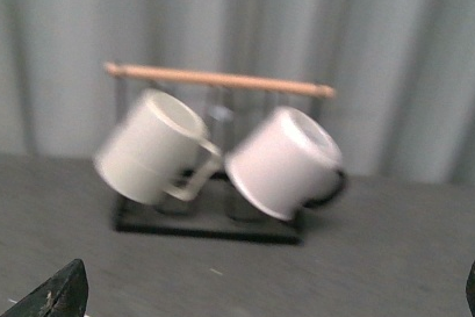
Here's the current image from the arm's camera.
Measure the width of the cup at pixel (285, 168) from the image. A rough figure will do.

0.11 meters.

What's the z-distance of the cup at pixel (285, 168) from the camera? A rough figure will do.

0.46 meters.

